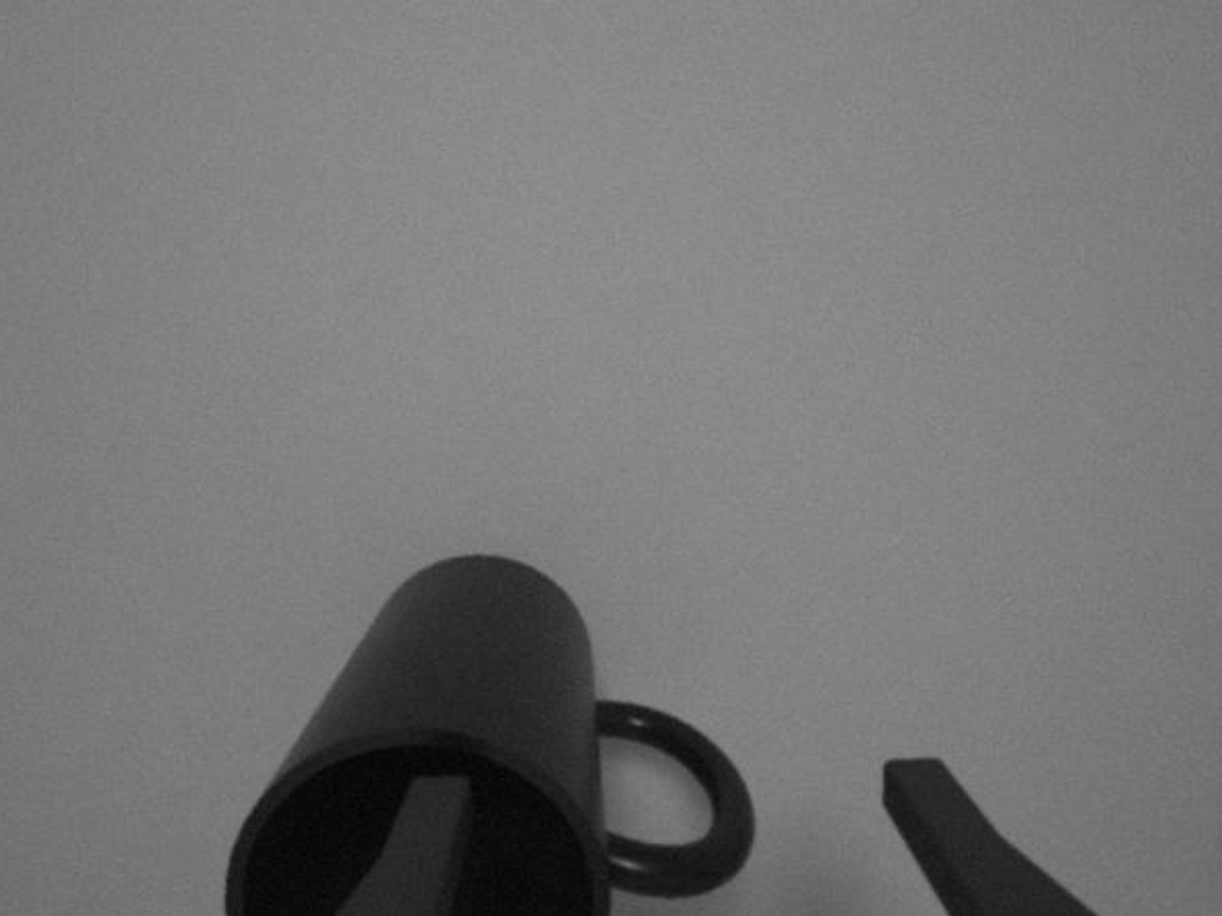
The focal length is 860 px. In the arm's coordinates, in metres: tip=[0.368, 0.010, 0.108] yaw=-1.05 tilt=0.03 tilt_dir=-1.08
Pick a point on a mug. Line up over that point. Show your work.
Mug: pixel (513, 706)
Where the gripper would land: (626, 577)
Offset right in the image ≈ -0.028 m
Offset up in the image ≈ 0.004 m
Image right, in the arm's axes = (cos(yaw), sin(yaw)) = (cos(-1.05), sin(-1.05)) = (0.498, -0.867)
Image up, in the arm's axes = (-sin(yaw), cos(yaw)) = (0.867, 0.498)
Move = offset right × image right + offset up × image up = -0.028 × (0.498, -0.867) + 0.004 × (0.867, 0.498) = (-0.010, 0.026) m
New position = tip + move = (0.368, 0.010) + (-0.010, 0.026) = (0.358, 0.036) m
Distance to move = √((-0.010)² + 0.026²) = 0.028 m
Lined up already (within 0.02 m)? 0.028 ≥ 0.02, so no
